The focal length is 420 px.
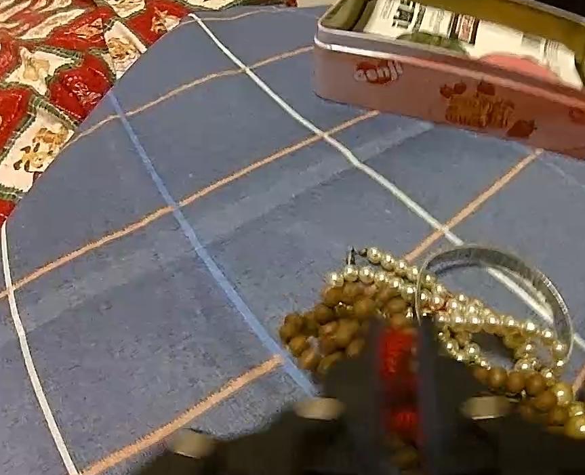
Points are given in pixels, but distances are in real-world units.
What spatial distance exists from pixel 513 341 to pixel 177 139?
7.74 inches

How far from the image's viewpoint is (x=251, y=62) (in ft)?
0.919

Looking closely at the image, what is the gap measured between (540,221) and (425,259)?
6.9cm

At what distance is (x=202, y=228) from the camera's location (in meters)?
0.188

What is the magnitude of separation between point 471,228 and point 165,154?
16.4 centimetres

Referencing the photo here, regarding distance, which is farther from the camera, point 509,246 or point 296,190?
point 296,190

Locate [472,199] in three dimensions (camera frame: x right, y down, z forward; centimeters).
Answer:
(8.8, -1.9, 19.3)

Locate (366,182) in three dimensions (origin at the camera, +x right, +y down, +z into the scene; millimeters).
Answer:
(36, -27, 204)

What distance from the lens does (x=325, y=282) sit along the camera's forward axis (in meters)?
0.168

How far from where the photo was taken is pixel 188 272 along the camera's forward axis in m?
0.173

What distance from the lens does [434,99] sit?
0.225 metres

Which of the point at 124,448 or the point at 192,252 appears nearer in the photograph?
the point at 124,448

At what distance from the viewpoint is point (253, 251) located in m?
0.179

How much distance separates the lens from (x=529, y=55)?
0.948 ft

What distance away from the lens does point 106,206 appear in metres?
0.196

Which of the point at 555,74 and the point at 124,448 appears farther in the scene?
the point at 555,74

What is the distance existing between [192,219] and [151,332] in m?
0.058

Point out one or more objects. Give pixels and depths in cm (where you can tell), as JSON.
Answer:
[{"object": "wooden bead string", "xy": [333, 335]}, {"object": "blue checked worktop", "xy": [228, 186], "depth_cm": 20.5}]
